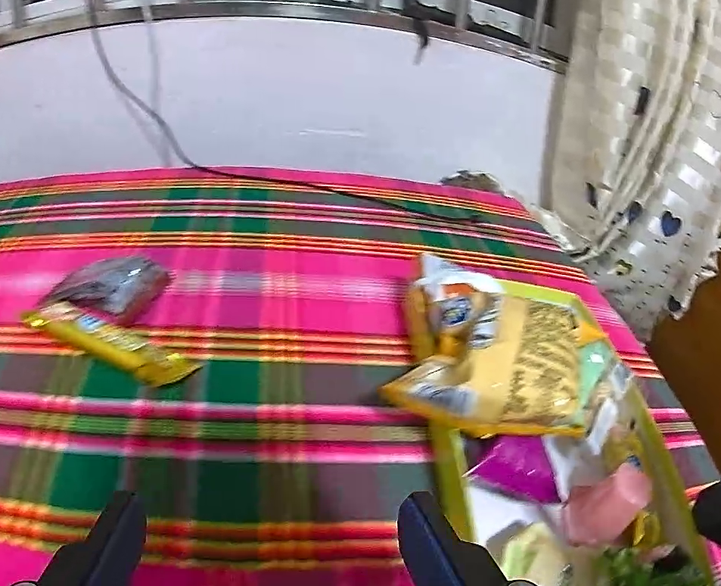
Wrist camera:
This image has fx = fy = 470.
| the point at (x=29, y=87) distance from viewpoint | 564mm |
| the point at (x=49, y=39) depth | 535mm |
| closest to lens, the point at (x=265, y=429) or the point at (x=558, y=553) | the point at (x=558, y=553) |
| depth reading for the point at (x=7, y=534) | 151mm |
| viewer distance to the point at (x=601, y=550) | 188mm |
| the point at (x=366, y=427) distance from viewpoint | 255mm |
